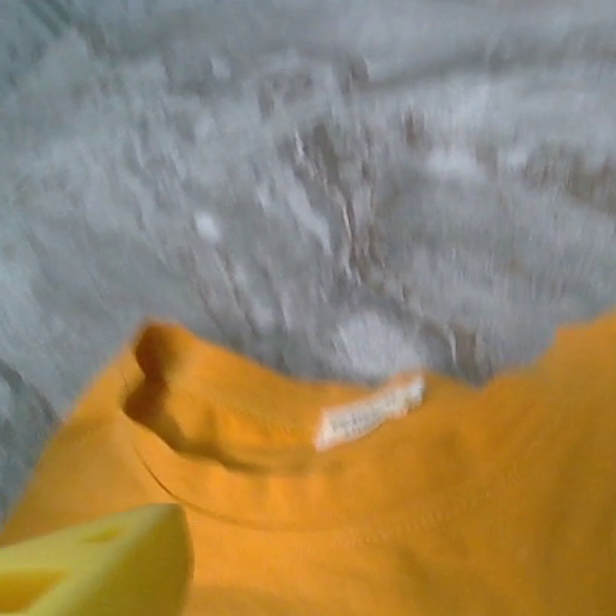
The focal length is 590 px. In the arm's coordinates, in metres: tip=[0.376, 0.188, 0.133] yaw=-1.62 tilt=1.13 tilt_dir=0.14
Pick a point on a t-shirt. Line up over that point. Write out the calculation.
T-shirt: pixel (438, 533)
Going straight down, the gripper lands at: (518, 614)
Offset right in the picture: about -0.020 m
Offset up in the picture: about 0.023 m
Picture right, in the arm's axes = (cos(yaw), sin(yaw)) = (cos(-1.62), sin(-1.62)) = (-0.049, -0.999)
Picture up, in the arm's axes = (-sin(yaw), cos(yaw)) = (0.999, -0.049)
Move = offset right * picture right + offset up * picture up = -0.020 * (-0.049, -0.999) + 0.023 * (0.999, -0.049) = (0.024, 0.019) m
New position = tip + move = (0.376, 0.188) + (0.024, 0.019) = (0.400, 0.207) m
Length of the move = sqrt(0.024^2 + 0.019^2) = 0.031 m
Lined up before the move (within 0.02 m)? 0.031 >= 0.02, so no
